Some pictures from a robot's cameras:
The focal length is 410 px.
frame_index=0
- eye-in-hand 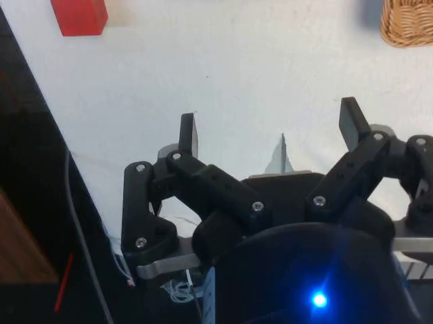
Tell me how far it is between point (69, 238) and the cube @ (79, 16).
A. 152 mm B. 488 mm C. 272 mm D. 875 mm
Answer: D.
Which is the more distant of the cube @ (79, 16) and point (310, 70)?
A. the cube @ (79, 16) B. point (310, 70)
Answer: B.
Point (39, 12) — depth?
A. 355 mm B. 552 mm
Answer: B.
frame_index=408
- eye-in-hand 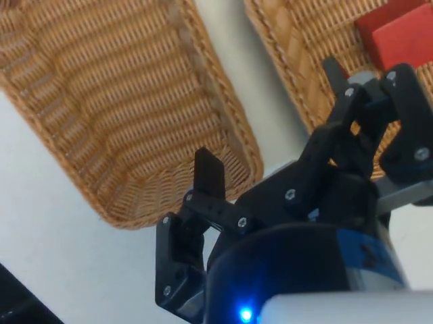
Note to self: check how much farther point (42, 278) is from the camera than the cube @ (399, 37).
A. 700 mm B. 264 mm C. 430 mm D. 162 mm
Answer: B.
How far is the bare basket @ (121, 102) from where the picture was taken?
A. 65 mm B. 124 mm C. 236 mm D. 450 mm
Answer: D.
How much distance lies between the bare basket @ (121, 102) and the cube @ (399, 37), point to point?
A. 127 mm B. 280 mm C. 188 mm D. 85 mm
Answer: B.
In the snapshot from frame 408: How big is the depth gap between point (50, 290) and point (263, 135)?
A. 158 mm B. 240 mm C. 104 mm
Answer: A.
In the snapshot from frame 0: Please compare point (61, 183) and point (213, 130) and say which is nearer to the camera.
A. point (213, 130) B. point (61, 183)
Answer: A.
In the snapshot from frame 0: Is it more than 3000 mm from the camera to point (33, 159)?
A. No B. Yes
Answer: A.
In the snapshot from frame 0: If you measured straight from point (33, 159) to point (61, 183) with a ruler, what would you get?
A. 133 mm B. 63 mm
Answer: A.
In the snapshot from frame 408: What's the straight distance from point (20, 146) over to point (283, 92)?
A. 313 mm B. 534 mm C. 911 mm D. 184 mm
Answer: A.
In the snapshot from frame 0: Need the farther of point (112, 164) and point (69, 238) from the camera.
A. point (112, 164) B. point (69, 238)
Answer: B.
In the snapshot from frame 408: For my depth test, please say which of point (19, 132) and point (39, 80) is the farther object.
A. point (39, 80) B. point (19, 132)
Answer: B.
